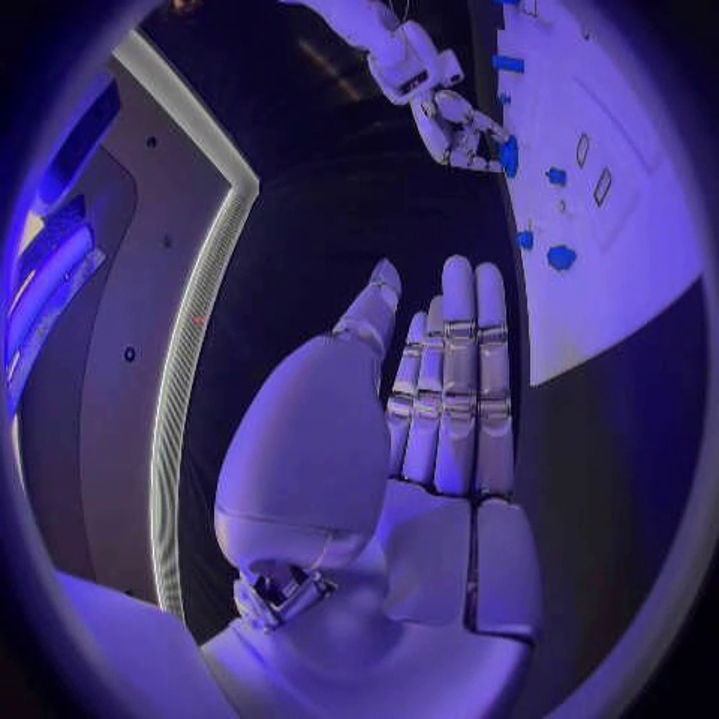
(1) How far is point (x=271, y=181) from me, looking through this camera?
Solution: It's about 136.9 cm away.
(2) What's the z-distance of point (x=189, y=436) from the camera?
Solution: Roughly 108.0 cm.
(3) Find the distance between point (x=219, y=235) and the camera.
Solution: That's 124.2 cm.
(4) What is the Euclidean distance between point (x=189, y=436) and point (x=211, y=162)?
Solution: Around 163.3 cm.
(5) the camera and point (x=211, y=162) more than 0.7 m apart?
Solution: yes
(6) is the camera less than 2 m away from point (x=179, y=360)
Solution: yes
